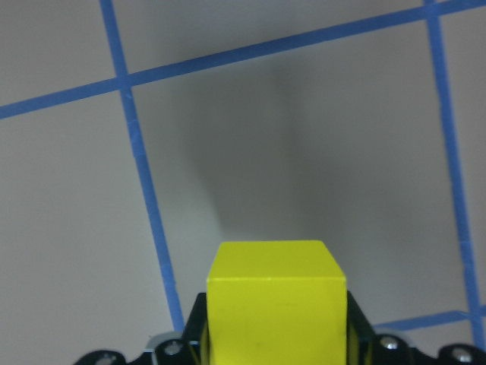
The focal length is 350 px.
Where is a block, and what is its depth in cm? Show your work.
Pixel: (277, 292)
Opposite edges: (207, 303), (346, 303)
Span in the image = 346 - 207 = 139 px
Physical span ≈ 5.3 cm
Depth = focal length · physical span / span in the image = 350 · 5.3 / 139 = 13.3 cm
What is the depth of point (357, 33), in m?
0.266
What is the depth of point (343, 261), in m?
0.283
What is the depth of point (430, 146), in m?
0.271
